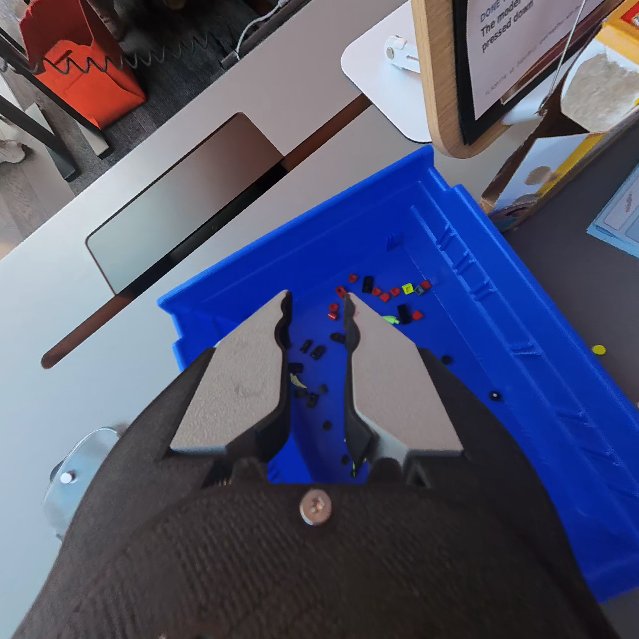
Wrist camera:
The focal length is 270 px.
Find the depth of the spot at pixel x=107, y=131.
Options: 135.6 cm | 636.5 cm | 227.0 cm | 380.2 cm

135.6 cm

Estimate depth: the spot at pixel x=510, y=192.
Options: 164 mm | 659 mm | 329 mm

164 mm

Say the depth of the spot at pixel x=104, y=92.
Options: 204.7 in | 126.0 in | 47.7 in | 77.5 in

47.7 in

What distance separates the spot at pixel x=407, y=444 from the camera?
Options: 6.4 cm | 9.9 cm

6.4 cm

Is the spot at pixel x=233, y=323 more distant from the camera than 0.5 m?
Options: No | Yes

No

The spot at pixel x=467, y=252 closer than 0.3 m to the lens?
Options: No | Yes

Yes

